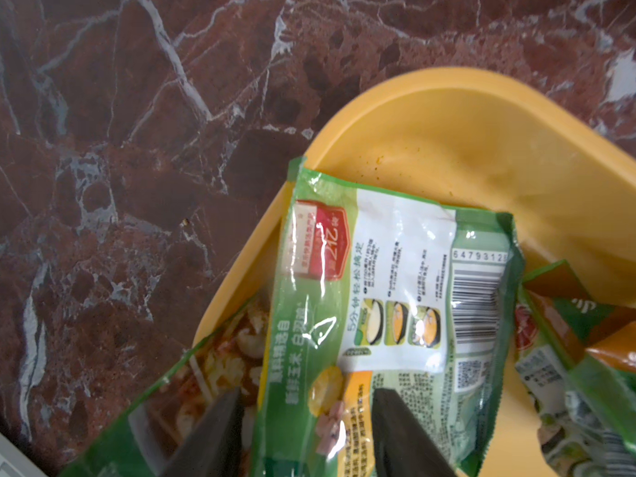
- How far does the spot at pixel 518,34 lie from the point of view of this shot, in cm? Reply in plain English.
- The range from the camera to the spot at pixel 518,34 is 14.7 centimetres.
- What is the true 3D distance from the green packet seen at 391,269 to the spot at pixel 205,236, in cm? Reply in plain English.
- Measured in 3D, the distance from the green packet seen at 391,269 to the spot at pixel 205,236 is 10.8 centimetres.
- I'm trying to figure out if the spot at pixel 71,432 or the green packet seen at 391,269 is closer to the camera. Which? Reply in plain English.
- Looking at the spot at pixel 71,432 and the green packet seen at 391,269, what sits nearer the lens is the green packet seen at 391,269.
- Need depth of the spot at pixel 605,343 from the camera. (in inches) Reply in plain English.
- From where the picture was taken, the spot at pixel 605,343 is about 4.5 inches away.
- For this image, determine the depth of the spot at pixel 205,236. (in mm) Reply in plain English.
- The spot at pixel 205,236 is at a depth of 175 millimetres.
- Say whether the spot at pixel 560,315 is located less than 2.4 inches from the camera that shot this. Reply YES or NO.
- NO
